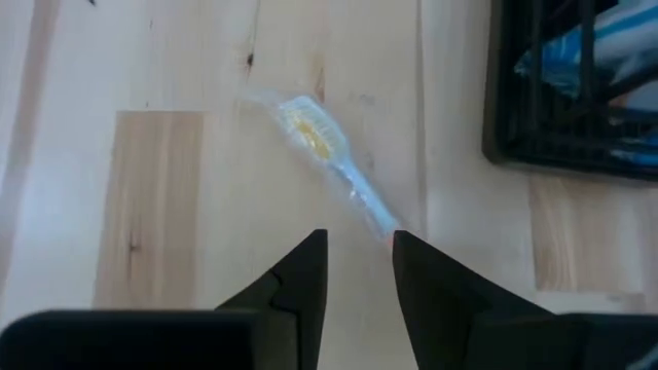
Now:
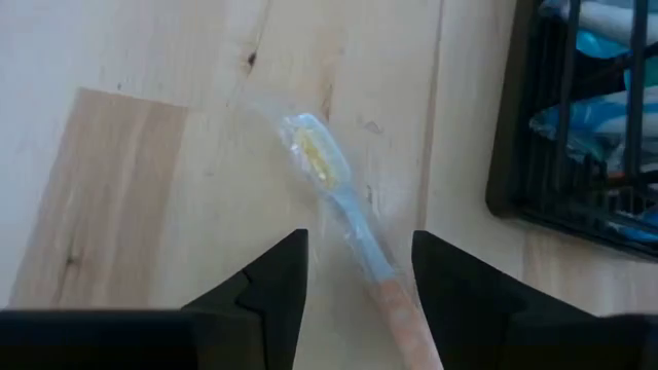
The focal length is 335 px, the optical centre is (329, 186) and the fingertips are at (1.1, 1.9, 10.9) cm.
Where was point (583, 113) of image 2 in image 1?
[559, 48]
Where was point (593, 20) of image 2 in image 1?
out of view
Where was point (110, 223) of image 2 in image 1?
[157, 216]
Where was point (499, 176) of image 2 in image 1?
[490, 124]
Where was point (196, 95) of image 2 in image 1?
[209, 99]
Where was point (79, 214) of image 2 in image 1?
[133, 211]
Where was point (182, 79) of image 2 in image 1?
[195, 88]
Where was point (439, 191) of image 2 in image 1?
[437, 149]
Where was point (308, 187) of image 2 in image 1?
[309, 160]
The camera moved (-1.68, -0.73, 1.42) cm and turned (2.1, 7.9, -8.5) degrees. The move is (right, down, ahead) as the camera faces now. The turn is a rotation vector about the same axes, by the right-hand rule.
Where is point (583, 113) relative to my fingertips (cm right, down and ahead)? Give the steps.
Match in image 1: (559, 48)
Lens distortion: small
Corrected for the turn = (559, 48) rotated by (-2.1, -7.9, 8.5) degrees = (509, 101)
Shift in x = 509 - 583 = -74 px
Pixels from centre = 509 - 329 = 180 px
Depth = (focal length * move right - pixels from centre * move ahead) / shift = (335 * (-1.68) - 180 * 1.42) / (-74) = (-562.8 - 255.6) / (-74) = -818.4 / (-74) = 11.1 cm
Right of the camera = (x - centre x) * depth / focal length = (583 - 329) * 11.1 / 335 = 8.4 cm
Down from the camera = (y - centre y) * depth / focal length = (113 - 186) * 11.1 / 335 = -2.4 cm
From the fingertips = (right, down, depth) - fingertips = (8.4, -2.4, 11.1) - (1.1, 1.9, 10.9) = (7.3, -4.3, 0.2) cm
Is that point where the fingertips would close? no
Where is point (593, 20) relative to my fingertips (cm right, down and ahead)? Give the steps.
Match in image 1: out of view, so can't triangulate
Depth ≈ 12.2 cm
Right of the camera ≈ 9.7 cm
Down from the camera ≈ -6.2 cm
From the fingertips = (right, down, depth) - fingertips = (9.7, -6.2, 12.2) - (1.1, 1.9, 10.9) = (8.6, -8.1, 1.3) cm
Is that point where the fingertips would close? no
